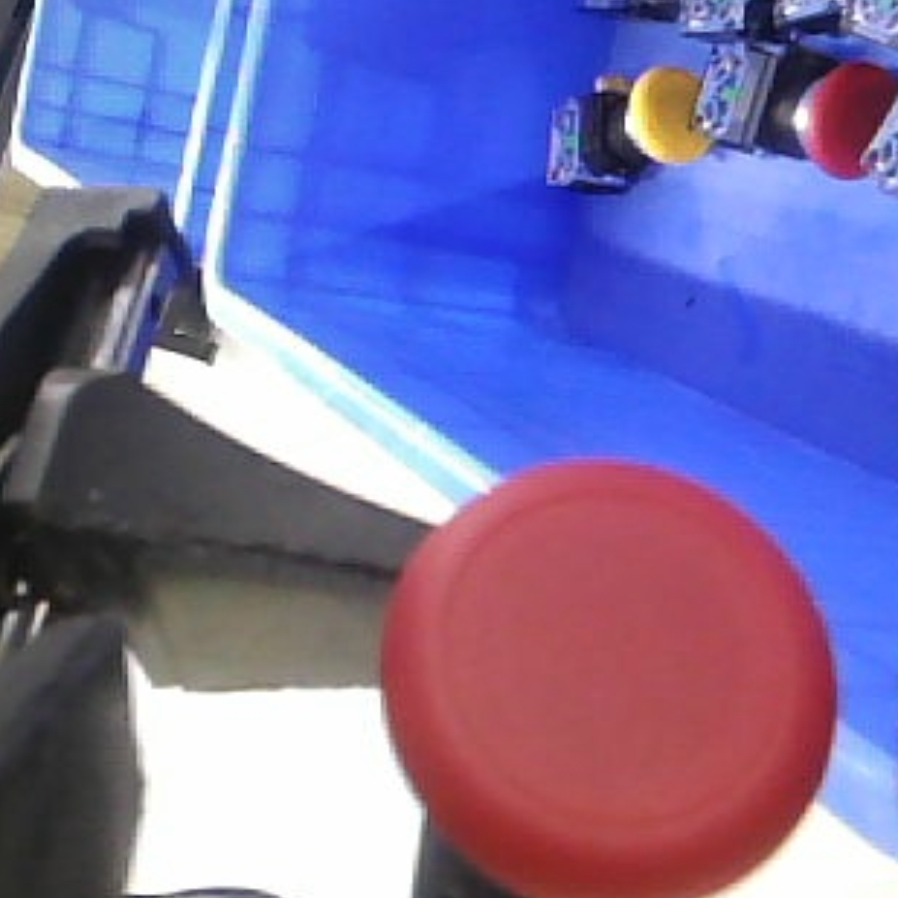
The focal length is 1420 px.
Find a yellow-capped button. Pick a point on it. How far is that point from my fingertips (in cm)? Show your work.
Where the fingertips would meet: at (520, 705), depth: about 11.7 cm
Yellow-capped button: at (664, 94), depth: about 53.4 cm
Ahead = object depth - fingertip depth = 53.4 - 11.7 = 41.7 cm
Right of the fingertips: about 5.6 cm
Down from the fingertips: about -11.6 cm
Distance = sqrt(ahead^2 + right^2 + down^2) = sqrt(41.7^2 + 5.6^2 + (-11.6)^2) = 43.6 cm
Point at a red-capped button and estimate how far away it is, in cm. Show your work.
Pixel: (611, 669)
Edges: (507, 480), (713, 891)
Size in pixels = sqrt((713 - 507)^2 + (891 - 480)^2) = 460 px
True size: about 3.3 cm
Depth = focal length * true size / size in pixels = 1420 * 3.3 / 460 = 10.2 cm
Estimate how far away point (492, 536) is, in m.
0.108
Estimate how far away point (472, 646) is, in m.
0.104
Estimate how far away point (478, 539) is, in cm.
10.8
